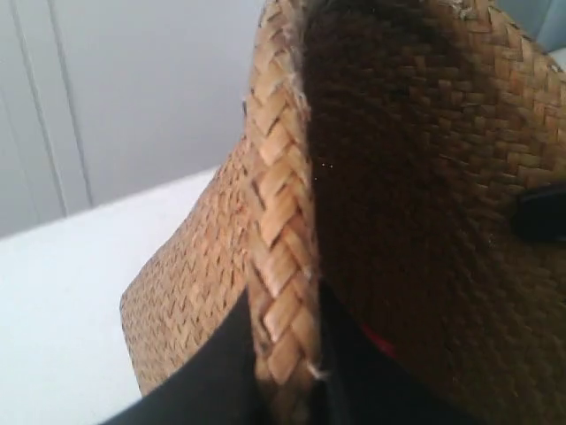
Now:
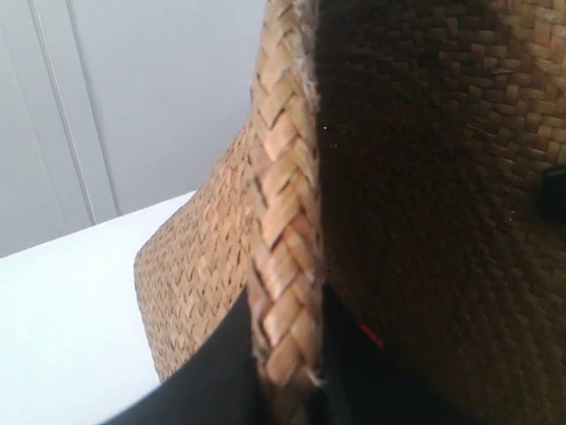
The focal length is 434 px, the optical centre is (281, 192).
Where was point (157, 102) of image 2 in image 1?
[140, 101]
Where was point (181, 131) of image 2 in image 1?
[162, 130]
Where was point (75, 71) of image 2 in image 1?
[60, 68]
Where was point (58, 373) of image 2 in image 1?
[34, 361]
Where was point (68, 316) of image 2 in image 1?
[45, 307]
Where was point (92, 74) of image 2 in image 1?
[76, 72]
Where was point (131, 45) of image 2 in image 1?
[115, 45]
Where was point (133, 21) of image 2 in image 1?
[118, 22]
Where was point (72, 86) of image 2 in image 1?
[55, 82]
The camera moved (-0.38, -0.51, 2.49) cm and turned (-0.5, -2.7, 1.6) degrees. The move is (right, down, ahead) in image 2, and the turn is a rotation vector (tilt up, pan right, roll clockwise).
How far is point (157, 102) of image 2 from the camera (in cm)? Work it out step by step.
Match in image 1: (140, 101)
Lens distortion: small
Without the rotation = (140, 101) rotated by (0.5, 2.7, -1.6) degrees = (160, 102)
Shift in x = 160 − 157 = 3 px, too small to triangulate
Depth by eye ≈ 62.5 cm
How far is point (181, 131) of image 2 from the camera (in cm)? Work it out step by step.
Match in image 1: (162, 130)
Lens distortion: small
Without the rotation = (162, 130) rotated by (0.5, 2.7, -1.6) degrees = (182, 130)
Shift in x = 182 − 181 = 1 px, too small to triangulate
Depth by eye ≈ 67.0 cm
